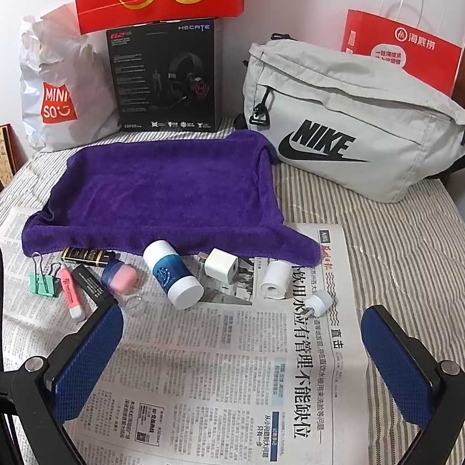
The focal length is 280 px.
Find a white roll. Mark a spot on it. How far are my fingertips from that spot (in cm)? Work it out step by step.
Where the fingertips would meet: at (245, 302), depth ≈ 12.9 cm
White roll: at (273, 288), depth ≈ 30.1 cm
Forward = object depth − fingertip depth = 30.1 − 12.9 = 17.2 cm
Right of the fingertips ≈ 3.2 cm
Down from the fingertips ≈ 3.3 cm
Total distance = √(forward² + right² + down²) = √(17.2² + 3.2² + 3.3²) = 17.8 cm
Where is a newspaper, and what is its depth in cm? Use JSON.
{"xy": [238, 396], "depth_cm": 21.8}
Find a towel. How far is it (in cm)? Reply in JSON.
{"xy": [200, 195], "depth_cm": 40.0}
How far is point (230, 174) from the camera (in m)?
0.44
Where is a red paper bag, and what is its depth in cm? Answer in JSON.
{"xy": [430, 58], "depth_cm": 37.2}
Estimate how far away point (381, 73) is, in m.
0.34
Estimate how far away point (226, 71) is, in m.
0.53
